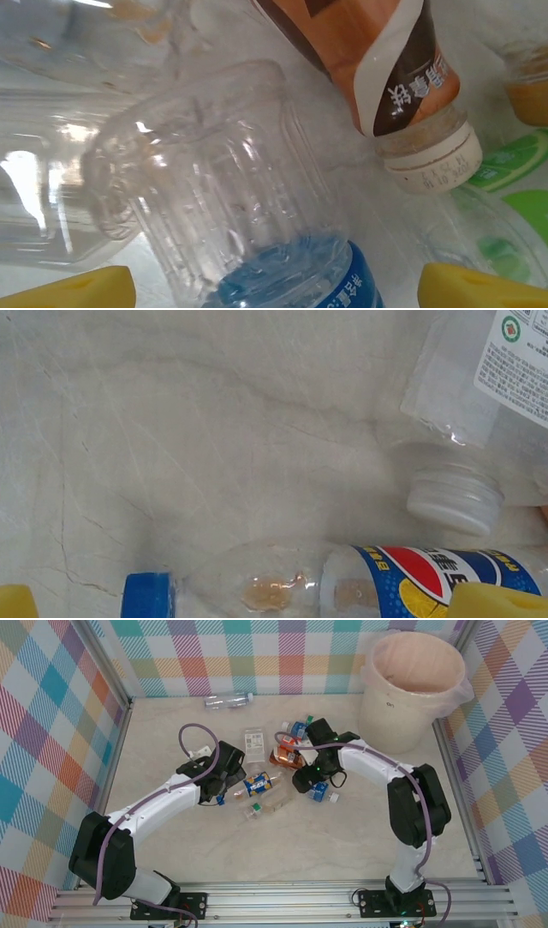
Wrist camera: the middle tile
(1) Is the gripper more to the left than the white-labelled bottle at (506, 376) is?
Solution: yes
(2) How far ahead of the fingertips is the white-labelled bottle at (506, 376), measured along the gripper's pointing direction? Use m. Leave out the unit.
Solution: 0.12
